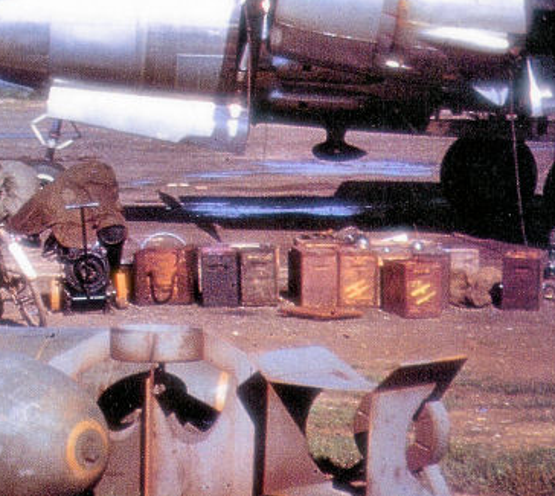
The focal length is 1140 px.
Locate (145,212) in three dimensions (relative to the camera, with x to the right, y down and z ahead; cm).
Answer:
(-205, -54, 1759)

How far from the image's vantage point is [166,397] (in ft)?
19.9

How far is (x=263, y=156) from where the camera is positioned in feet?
103

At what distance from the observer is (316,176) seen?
25560mm

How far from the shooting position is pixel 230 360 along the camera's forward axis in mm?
5767

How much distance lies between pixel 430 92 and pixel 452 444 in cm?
901

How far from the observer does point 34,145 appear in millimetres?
33890

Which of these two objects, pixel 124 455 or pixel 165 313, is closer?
pixel 124 455

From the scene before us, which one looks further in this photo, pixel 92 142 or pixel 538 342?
pixel 92 142

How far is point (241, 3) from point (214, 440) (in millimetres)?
10631

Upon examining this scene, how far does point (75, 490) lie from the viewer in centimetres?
523

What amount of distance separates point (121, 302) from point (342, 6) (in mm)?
4937

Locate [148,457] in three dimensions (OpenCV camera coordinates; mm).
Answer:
(-634, 1026, 5610)

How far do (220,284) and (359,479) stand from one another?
5683 mm

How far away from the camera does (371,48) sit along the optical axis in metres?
14.1

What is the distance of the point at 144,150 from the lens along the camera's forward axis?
110 ft

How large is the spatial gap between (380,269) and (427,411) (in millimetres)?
5961

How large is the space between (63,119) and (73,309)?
575 cm

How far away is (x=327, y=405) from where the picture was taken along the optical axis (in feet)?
25.7

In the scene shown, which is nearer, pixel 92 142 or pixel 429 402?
pixel 429 402

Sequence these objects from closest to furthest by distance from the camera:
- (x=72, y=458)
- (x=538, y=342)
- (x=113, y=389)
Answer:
(x=72, y=458) < (x=113, y=389) < (x=538, y=342)

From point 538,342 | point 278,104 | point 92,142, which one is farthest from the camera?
point 92,142

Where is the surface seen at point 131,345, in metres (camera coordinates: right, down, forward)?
(-0.72, 0.48, 5.61)
